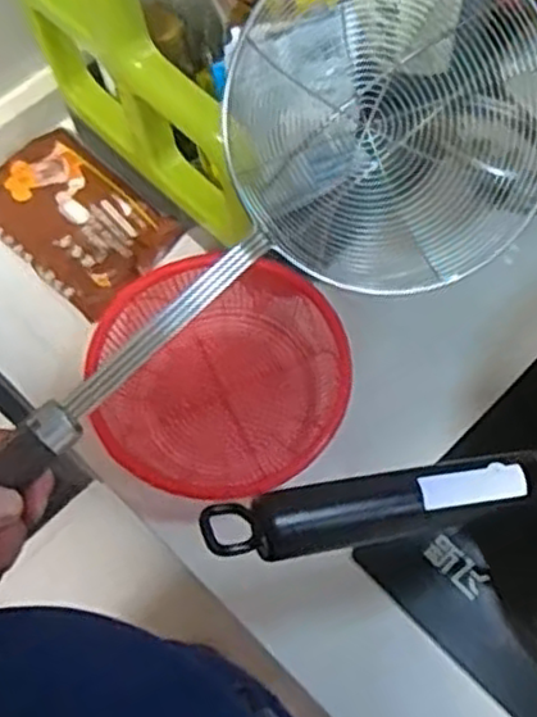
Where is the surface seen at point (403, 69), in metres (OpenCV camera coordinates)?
(0.073, -0.156, 0.454)

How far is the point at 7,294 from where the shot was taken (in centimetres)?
73.9

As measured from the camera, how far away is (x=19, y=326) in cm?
75.7

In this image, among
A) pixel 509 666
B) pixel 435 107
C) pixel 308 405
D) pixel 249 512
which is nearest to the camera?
pixel 249 512

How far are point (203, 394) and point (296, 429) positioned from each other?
0.238 feet

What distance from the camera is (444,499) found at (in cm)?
39.6

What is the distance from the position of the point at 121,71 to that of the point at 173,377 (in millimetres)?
212

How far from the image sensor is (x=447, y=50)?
0.441 meters

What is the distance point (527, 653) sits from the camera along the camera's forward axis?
0.554 metres

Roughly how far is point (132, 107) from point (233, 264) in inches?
9.35

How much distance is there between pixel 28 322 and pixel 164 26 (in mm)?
307

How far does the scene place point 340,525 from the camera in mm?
388

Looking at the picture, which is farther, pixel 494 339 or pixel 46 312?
pixel 46 312

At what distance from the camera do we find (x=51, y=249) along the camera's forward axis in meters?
0.663

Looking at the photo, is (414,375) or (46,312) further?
(46,312)

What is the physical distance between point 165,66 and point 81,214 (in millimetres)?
183

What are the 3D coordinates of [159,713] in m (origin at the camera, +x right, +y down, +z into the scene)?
(-0.047, 0.156, 0.378)

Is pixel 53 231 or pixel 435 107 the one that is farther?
pixel 53 231

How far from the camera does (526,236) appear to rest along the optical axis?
66.8 cm

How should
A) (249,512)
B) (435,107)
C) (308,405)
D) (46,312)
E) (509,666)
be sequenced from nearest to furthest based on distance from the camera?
(249,512) → (435,107) → (509,666) → (308,405) → (46,312)

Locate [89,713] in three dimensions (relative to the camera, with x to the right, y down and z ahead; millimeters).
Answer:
(-77, 154, 374)

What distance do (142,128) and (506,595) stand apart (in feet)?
1.340

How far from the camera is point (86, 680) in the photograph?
1.236ft
